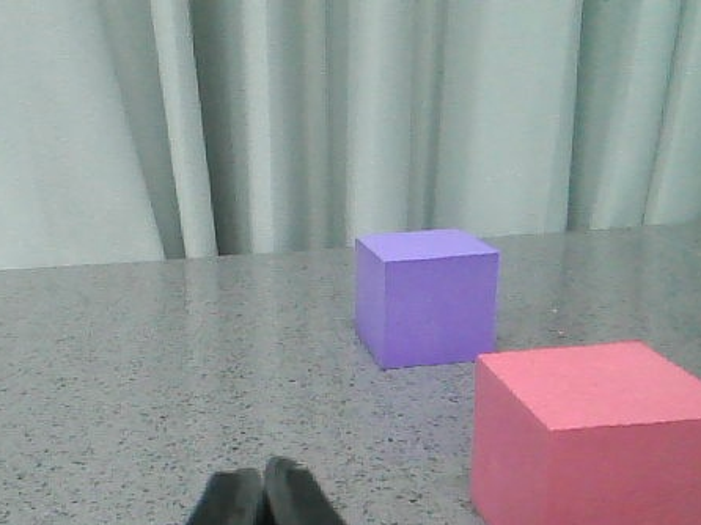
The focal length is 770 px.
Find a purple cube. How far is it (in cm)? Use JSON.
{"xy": [423, 282], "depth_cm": 39.5}
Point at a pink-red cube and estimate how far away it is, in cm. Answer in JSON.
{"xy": [609, 464], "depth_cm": 22.3}
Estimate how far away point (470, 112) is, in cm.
65.2
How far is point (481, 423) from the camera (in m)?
0.273
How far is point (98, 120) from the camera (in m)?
0.613
